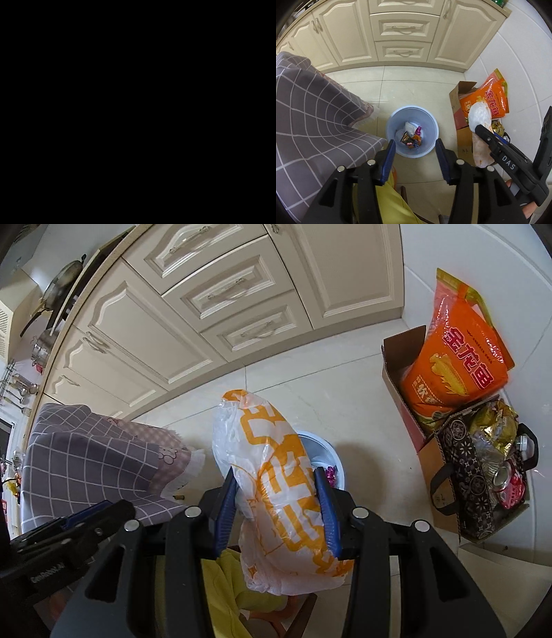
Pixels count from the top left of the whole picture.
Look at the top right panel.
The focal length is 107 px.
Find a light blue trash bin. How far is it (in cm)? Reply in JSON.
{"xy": [428, 118], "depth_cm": 54.9}
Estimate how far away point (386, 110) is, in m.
0.763
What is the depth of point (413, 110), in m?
0.542
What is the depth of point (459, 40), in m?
0.563
